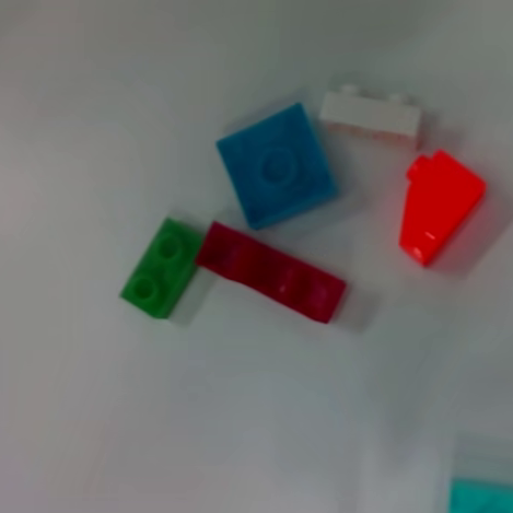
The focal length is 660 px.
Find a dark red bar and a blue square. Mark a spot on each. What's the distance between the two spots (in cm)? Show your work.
Dark red bar: pixel (232, 254), depth ≈ 21.9 cm
Blue square: pixel (276, 163), depth ≈ 21.8 cm
Offset across the image ≈ 3.3 cm
Depth offset = 21.9 − 21.8 = 0.1 cm
Total distance = √(offset across the image² + depth offset²) = √(3.3² + 0.1²) = 3.3 cm
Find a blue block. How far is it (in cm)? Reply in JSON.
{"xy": [477, 502], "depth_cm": 19.9}
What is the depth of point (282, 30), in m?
0.23
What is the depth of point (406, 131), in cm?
21.0
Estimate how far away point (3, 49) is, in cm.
24.7
